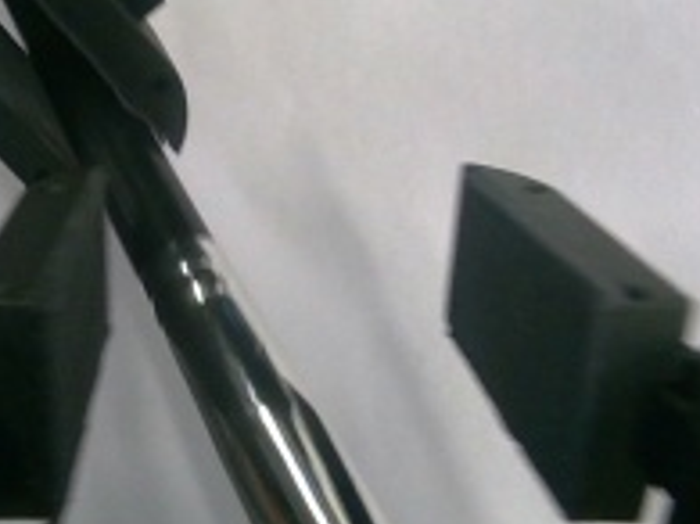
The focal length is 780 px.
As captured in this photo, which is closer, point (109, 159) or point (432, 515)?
point (109, 159)

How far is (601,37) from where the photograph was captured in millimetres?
173

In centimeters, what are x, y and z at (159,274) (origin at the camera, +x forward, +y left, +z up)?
(10.2, 2.5, -0.2)

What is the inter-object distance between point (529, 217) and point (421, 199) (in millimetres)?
82

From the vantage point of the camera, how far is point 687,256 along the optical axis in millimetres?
165

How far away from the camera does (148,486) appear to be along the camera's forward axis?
0.539 feet

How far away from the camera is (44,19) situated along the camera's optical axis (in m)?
0.109

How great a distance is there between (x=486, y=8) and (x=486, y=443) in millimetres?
91

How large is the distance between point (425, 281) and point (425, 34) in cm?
5.5

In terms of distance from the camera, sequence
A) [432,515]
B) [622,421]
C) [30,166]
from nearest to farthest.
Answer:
[622,421]
[30,166]
[432,515]

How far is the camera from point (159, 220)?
108 mm

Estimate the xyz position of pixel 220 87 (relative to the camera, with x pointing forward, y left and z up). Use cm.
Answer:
(17.5, 3.0, 4.0)

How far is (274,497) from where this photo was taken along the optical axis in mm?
93

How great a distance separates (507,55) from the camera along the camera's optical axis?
0.173 m

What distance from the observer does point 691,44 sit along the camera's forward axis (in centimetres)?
17.1

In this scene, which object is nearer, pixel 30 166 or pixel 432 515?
pixel 30 166

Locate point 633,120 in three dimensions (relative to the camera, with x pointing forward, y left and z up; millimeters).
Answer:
(170, -57, 29)

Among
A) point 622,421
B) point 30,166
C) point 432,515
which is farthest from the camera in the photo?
point 432,515

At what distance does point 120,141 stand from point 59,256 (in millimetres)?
42

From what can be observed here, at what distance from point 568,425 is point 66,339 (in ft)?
0.161

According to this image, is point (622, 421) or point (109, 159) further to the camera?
point (109, 159)

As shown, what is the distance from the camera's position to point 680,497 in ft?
0.237

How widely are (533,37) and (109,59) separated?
3.96 inches
